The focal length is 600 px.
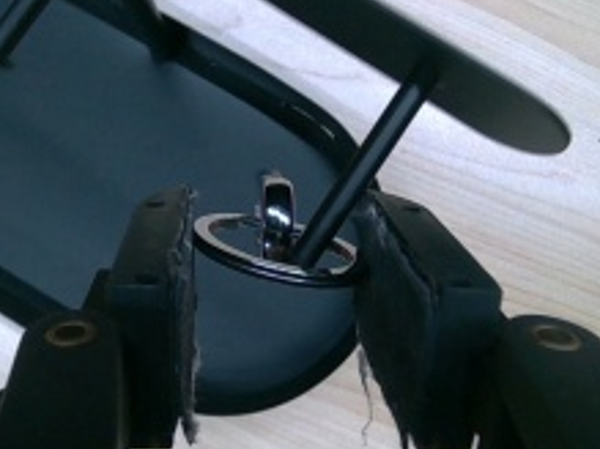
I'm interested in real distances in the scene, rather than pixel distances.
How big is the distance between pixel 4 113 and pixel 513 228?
0.844ft

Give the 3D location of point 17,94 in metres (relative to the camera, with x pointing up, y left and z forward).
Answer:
(0.065, 0.141, 0.283)

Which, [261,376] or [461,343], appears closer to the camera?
[461,343]

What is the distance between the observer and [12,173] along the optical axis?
0.282 metres

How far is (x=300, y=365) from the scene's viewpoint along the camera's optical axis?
0.292 meters

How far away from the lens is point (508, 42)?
0.995 ft

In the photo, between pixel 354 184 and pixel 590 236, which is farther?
pixel 590 236

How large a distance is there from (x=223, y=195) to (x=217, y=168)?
0.014 m

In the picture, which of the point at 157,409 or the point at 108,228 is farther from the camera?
the point at 108,228

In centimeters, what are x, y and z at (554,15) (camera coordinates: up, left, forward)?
(10.3, -12.3, 30.5)

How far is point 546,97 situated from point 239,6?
0.157m

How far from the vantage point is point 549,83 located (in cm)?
30.5

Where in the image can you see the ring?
(269,250)

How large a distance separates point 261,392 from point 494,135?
0.202 meters

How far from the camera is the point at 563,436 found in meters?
0.059

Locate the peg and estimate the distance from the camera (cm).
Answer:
(354, 182), 9.0 cm

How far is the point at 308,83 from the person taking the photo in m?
0.296

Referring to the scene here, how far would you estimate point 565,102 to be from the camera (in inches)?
12.01

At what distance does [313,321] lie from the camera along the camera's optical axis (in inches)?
11.55
